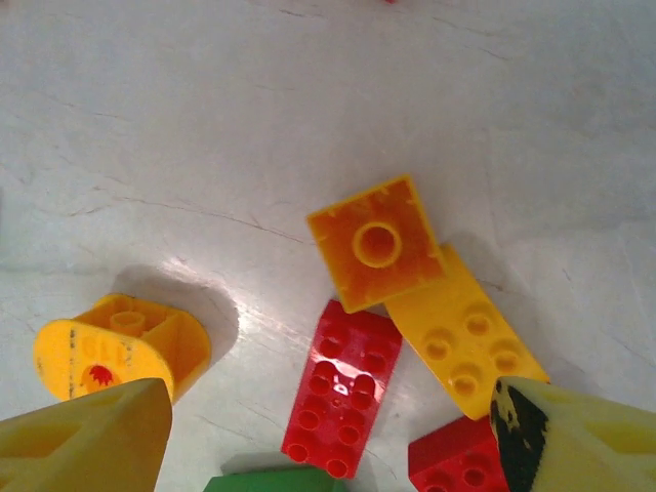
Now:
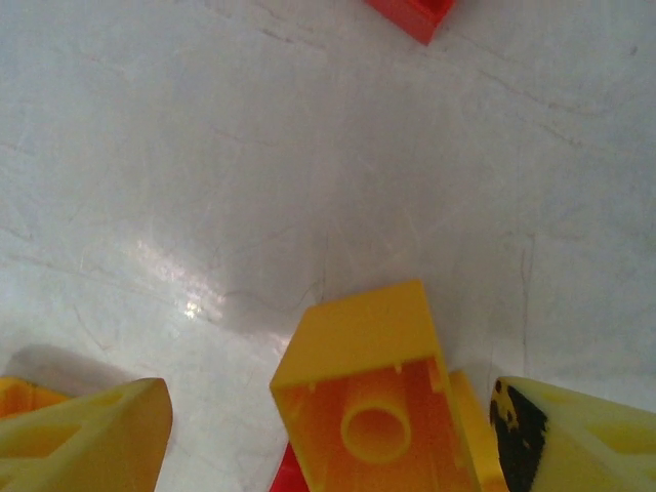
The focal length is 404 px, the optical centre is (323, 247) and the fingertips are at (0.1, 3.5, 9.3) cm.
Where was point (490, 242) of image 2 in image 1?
[456, 139]
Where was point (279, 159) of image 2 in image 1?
[301, 99]
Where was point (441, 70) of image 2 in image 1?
[406, 20]
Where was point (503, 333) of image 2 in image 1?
[475, 207]
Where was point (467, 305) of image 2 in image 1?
[446, 189]
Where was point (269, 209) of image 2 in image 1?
[296, 137]
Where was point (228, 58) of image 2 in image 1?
[260, 33]
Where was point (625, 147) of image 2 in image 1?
[543, 56]
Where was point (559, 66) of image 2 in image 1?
[487, 6]
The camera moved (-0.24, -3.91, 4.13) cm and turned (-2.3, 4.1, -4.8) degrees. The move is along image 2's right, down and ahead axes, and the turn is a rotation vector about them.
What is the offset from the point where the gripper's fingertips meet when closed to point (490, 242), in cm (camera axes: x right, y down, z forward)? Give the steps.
Match in image 1: (456, 139)
Lens distortion: small
With the camera's turn undone = (456, 139) rotated by (2.3, -4.1, 4.8) degrees = (435, 134)
Shift in y = 134 - 242 = -108 px
Pixels from centre = 134 - 247 = -113 px
Depth = (focal length · move down - pixels from centre · move ahead) / shift = (404 · (-3.91) - (-113) · 4.13) / (-108) = (-1579.64 - (-466.69)) / (-108) = -1112.95 / (-108) = 10.3 cm
Right of the camera = (x - centre x) · depth / focal length = (490 - 323) · 10.3 / 404 = 4.3 cm
Down from the camera = (y - centre y) · depth / focal length = (242 - 247) · 10.3 / 404 = -0.1 cm
Offset = (right, down, depth) - fingertips = (4.3, -0.1, 10.3) - (0.1, 3.5, 9.3) = (4.2, -3.6, 1.0) cm
Between the fingers? no
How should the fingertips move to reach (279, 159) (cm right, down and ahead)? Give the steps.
Match in image 1: (301, 99)
Lens distortion: small
With the camera's turn undone = (301, 99) rotated by (2.3, -4.1, 4.8) degrees = (285, 77)
Shift in y = 77 - 159 = -82 px
Pixels from centre = 77 - 247 = -170 px
Depth = (focal length · move down - pixels from centre · move ahead) / shift = (404 · (-3.91) - (-170) · 4.13) / (-82) = (-1579.64 - (-702.1)) / (-82) = -877.54 / (-82) = 10.7 cm
Right of the camera = (x - centre x) · depth / focal length = (279 - 323) · 10.7 / 404 = -1.2 cm
Down from the camera = (y - centre y) · depth / focal length = (159 - 247) · 10.7 / 404 = -2.3 cm
Offset = (right, down, depth) - fingertips = (-1.2, -2.3, 10.7) - (0.1, 3.5, 9.3) = (-1.3, -5.8, 1.4) cm
Between the fingers? no
